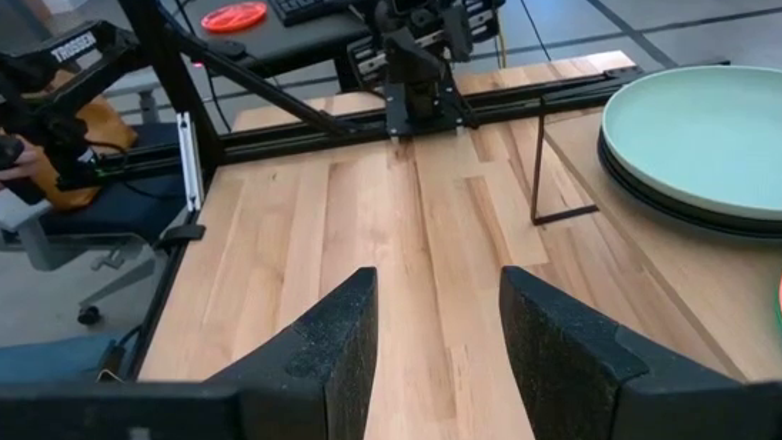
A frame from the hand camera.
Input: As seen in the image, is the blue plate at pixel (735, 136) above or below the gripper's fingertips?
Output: above
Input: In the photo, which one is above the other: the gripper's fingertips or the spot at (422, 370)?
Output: the gripper's fingertips
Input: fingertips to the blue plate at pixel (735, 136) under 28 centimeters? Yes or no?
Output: no
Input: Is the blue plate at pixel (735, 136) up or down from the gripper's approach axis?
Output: down
